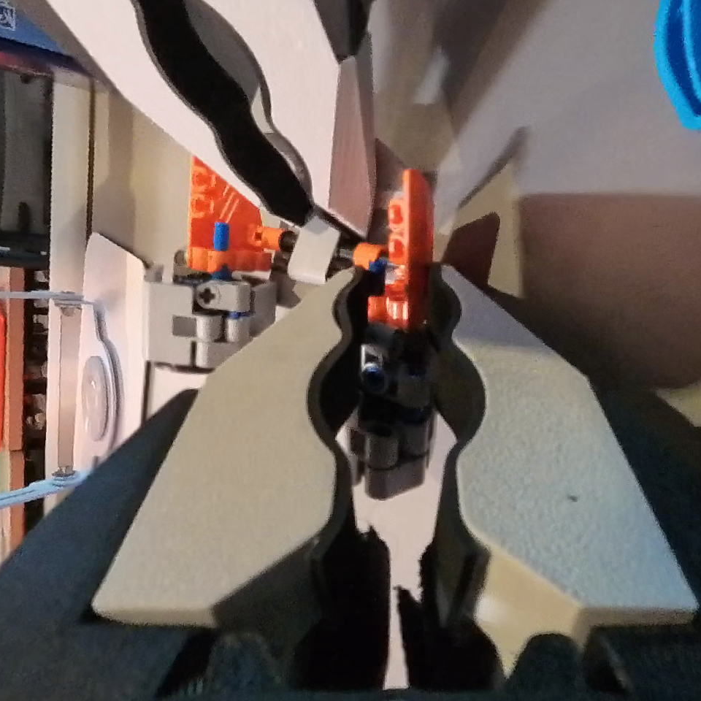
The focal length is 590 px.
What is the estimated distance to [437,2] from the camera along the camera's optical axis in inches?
6.39

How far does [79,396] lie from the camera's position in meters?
0.517

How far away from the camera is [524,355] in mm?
99

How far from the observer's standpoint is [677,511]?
7.1 cm

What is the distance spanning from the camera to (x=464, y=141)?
156mm

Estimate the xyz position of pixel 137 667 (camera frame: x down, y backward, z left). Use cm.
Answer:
(3.1, -6.1, 2.0)

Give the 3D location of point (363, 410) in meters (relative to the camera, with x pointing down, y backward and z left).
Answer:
(0.014, -0.137, -0.004)

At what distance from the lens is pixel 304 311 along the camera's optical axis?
11.5 centimetres

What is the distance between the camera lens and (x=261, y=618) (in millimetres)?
68

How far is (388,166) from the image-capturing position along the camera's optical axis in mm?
165

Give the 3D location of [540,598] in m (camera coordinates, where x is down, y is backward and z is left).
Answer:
(0.027, -0.064, -0.021)

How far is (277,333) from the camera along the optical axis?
0.109m
